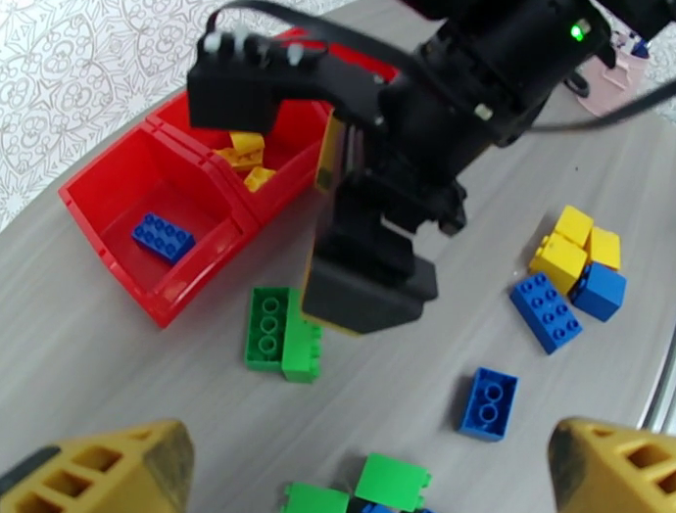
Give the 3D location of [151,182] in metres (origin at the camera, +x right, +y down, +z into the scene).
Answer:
(-0.210, -0.082, 0.419)

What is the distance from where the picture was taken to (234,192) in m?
0.333

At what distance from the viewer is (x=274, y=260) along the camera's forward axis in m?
0.363

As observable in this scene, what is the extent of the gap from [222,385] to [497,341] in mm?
221

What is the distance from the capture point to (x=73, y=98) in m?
0.443

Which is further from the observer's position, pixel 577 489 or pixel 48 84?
pixel 48 84

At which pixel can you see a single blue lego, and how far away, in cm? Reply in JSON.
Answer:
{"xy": [488, 403], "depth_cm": 26.4}

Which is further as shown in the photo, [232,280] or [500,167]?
[500,167]

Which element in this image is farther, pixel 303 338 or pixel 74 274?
pixel 74 274

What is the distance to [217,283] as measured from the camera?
35.4 cm

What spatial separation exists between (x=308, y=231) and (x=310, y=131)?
103 millimetres

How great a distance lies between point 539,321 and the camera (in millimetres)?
296

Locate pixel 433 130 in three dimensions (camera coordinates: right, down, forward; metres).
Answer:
(0.041, -0.054, 0.168)

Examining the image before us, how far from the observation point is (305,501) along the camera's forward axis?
9.26 inches

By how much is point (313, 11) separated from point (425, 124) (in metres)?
0.668

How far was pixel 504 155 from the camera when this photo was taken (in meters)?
0.427

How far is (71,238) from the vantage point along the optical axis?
1.303ft

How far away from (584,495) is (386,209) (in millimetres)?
138
